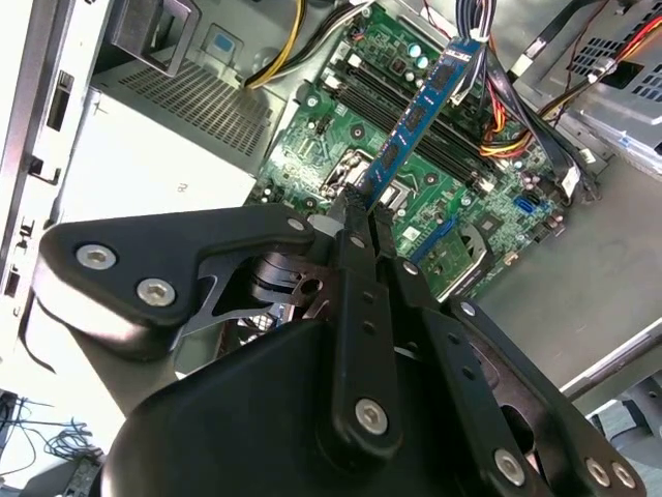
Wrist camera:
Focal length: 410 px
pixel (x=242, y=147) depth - 21.6 cm.
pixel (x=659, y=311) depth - 24.0 cm.
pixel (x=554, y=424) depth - 8.7 cm.
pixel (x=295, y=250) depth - 10.8 cm.
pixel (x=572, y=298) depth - 31.7 cm.
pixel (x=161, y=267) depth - 7.7 cm.
